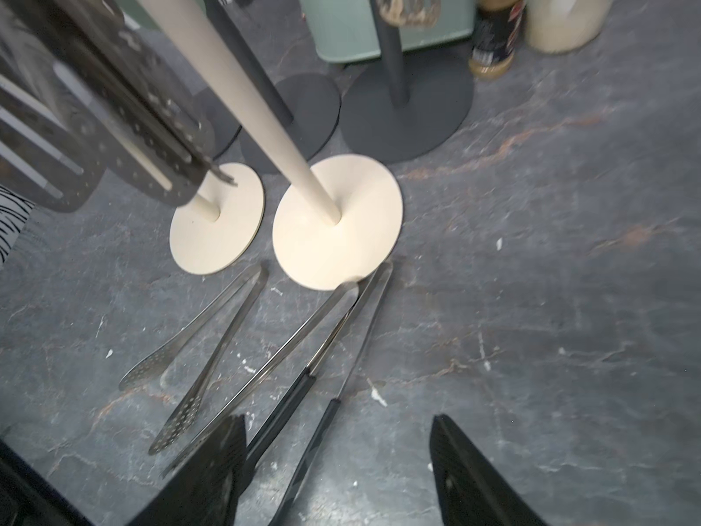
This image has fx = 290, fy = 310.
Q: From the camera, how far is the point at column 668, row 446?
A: 17.9 cm.
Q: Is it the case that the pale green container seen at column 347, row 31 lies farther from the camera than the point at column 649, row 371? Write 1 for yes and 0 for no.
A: 1
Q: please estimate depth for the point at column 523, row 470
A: 19.5 cm.
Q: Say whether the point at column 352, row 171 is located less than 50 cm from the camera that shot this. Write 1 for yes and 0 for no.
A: 1
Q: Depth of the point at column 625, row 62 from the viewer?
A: 25.7 cm.
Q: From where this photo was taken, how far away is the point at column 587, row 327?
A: 20.8 cm.
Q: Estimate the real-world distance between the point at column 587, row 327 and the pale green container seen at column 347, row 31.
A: 33.0 cm.
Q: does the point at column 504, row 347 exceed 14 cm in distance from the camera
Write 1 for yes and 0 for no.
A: 1
